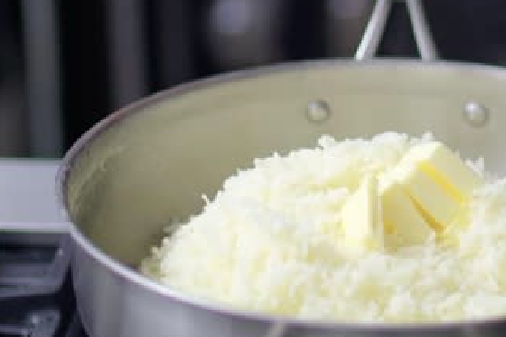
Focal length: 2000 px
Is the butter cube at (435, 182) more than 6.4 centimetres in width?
nope
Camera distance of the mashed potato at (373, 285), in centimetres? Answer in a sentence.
The distance between the lens and the mashed potato at (373, 285) is 90.9 centimetres.
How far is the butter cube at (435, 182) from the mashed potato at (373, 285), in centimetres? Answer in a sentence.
The straight-line distance between the butter cube at (435, 182) and the mashed potato at (373, 285) is 7.8 centimetres.
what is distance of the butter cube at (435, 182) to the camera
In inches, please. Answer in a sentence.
The distance between the lens and the butter cube at (435, 182) is 38.0 inches.
